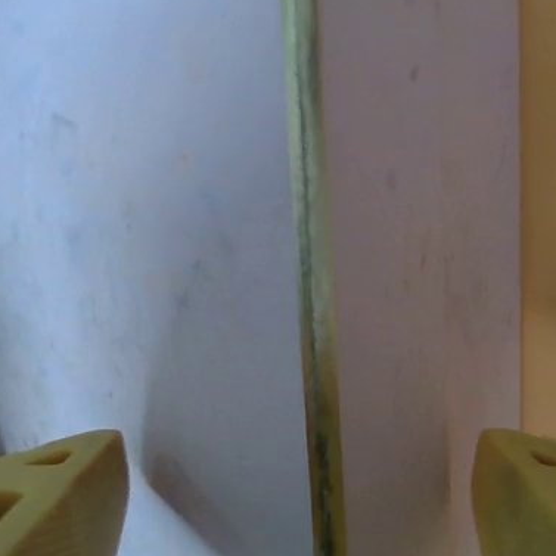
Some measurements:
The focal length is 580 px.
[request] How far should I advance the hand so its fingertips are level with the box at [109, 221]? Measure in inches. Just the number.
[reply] 0.5
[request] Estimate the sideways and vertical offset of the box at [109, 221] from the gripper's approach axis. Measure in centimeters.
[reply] left: 3.0; up: 3.6
